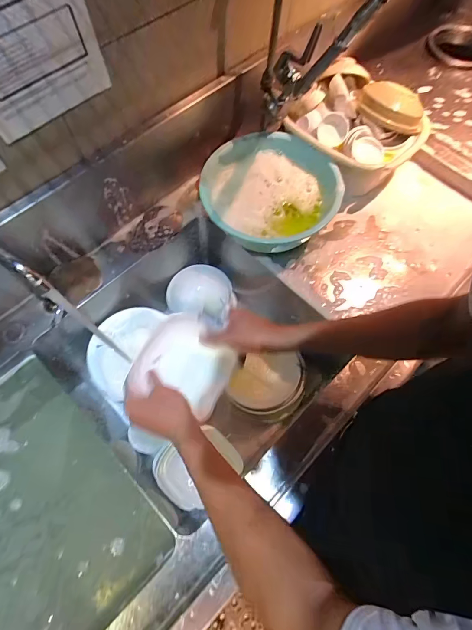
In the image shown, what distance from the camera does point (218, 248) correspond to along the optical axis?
1.017 m

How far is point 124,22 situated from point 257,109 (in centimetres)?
45.3

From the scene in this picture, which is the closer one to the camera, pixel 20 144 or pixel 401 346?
pixel 401 346

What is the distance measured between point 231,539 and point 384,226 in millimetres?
799

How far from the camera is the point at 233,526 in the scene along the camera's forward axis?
1.199 ft

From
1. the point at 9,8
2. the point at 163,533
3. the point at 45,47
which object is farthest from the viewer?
the point at 163,533

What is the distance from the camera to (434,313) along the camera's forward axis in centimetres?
47.9

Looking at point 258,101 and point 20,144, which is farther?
point 258,101

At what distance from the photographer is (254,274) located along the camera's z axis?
1.018 meters

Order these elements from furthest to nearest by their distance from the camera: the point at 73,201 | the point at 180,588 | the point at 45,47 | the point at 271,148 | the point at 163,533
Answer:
the point at 271,148 > the point at 73,201 > the point at 163,533 > the point at 180,588 > the point at 45,47

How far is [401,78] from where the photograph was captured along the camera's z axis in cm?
105.8

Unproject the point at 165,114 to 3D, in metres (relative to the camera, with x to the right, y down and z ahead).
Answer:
(-0.160, -0.452, 0.759)

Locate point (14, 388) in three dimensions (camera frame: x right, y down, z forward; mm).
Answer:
(-483, 162, 731)

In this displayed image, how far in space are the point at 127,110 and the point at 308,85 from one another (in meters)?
0.368

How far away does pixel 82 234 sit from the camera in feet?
2.708

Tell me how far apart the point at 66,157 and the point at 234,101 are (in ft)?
1.516

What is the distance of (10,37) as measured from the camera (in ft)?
1.511

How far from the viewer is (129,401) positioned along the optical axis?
497 mm

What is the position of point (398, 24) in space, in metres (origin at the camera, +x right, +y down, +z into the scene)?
(0.543, -0.971, 1.129)

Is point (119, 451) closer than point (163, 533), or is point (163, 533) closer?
point (163, 533)

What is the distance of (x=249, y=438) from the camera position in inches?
38.03

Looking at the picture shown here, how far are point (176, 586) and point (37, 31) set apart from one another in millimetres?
881

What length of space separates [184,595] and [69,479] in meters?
0.362
